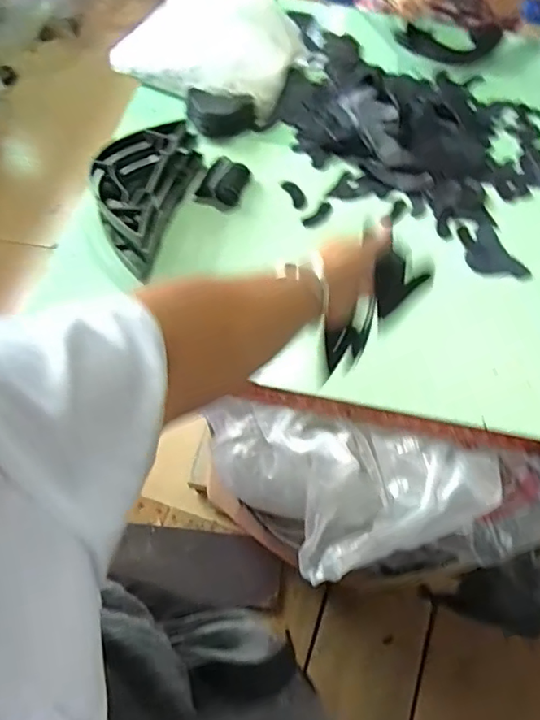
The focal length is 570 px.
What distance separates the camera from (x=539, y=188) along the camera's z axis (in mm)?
1059

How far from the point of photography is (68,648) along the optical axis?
17.6cm

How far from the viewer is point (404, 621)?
1211mm

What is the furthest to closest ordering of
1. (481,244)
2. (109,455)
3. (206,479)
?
1. (206,479)
2. (481,244)
3. (109,455)

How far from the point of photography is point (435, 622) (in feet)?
4.192

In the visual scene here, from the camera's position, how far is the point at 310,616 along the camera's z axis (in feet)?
4.030

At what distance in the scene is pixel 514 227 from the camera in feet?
3.307

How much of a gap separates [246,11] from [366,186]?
46.6 cm

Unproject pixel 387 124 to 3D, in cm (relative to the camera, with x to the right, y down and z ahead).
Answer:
(22.3, -44.5, 107.5)

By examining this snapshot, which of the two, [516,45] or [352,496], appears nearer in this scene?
[352,496]

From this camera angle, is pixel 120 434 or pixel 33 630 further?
pixel 120 434

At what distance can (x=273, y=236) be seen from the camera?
3.323 feet

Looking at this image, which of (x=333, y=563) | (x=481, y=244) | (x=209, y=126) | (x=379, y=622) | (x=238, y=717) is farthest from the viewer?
(x=379, y=622)

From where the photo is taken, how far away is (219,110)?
1.079m

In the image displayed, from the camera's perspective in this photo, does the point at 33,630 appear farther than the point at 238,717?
No

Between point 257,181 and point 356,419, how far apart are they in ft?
1.565

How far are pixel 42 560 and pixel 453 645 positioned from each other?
1.296 m

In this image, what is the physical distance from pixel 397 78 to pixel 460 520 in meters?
0.943

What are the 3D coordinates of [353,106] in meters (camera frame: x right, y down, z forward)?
(0.165, -0.500, 1.125)

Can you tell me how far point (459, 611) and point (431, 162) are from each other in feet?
3.375

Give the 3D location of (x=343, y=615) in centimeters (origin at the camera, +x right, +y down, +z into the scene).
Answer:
(16.1, 55.7, 123.0)

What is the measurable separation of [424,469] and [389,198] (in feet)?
1.639

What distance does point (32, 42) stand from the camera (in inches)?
80.99
